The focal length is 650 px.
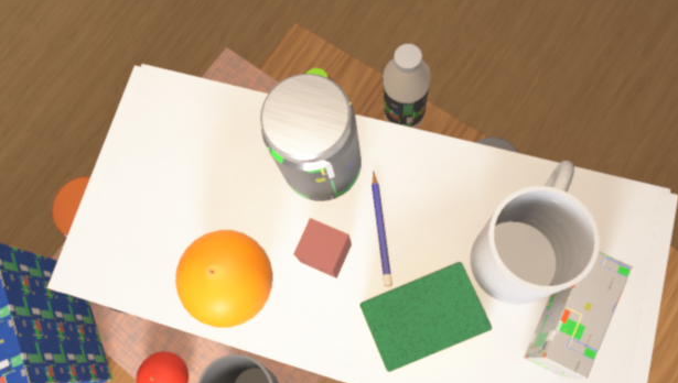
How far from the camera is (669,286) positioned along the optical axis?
0.805 metres

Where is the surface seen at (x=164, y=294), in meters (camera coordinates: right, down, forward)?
(-0.150, 0.089, 0.555)

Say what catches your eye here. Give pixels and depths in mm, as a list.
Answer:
- block (323, 248): 507 mm
- jar (312, 135): 451 mm
- bottle (406, 87): 752 mm
- mug (536, 242): 539 mm

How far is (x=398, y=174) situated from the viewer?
1.858 ft

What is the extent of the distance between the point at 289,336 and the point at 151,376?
0.997 feet

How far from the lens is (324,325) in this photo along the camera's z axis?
1.768ft

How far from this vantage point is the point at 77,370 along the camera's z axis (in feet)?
2.422

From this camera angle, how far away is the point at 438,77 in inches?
69.46

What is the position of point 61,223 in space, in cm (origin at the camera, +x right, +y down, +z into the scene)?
(-32.5, 3.8, 74.7)

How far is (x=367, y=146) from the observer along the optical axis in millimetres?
575

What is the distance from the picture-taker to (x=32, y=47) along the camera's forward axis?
1.886 m

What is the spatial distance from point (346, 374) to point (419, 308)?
83 millimetres

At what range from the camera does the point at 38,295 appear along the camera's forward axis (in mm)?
718

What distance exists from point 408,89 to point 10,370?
51.6 cm
